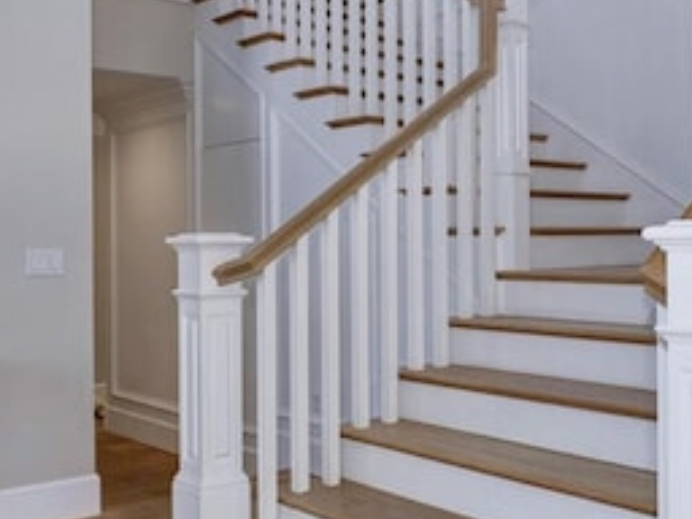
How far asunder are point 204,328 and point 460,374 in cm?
87

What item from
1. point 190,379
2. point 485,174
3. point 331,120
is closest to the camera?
point 190,379

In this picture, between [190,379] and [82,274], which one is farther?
[82,274]

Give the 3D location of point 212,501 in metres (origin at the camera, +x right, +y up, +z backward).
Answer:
(-0.41, -0.75, -2.86)

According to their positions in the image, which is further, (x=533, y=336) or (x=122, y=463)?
(x=122, y=463)

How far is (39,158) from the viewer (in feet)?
12.5

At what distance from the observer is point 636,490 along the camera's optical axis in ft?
7.16

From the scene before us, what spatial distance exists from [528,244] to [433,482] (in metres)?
1.25

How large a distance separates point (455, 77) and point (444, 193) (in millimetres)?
744

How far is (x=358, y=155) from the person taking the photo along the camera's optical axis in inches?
155

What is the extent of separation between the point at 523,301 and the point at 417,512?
1046mm

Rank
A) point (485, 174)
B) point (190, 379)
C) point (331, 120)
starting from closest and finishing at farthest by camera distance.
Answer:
1. point (190, 379)
2. point (485, 174)
3. point (331, 120)

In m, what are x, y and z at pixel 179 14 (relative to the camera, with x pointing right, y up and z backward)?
(-0.88, 1.31, -4.88)

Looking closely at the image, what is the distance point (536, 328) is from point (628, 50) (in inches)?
81.1

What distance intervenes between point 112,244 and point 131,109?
2.92ft

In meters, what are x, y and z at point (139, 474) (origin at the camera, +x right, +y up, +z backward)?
(-1.03, -1.08, -4.67)

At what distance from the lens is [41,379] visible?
3851 millimetres

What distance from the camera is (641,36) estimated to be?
434cm

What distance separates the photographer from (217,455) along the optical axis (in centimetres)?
287

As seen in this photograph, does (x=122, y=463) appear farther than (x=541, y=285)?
Yes

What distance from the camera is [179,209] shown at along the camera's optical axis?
5156 millimetres

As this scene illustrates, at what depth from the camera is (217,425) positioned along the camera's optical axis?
287 cm

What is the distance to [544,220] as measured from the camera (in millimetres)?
4051
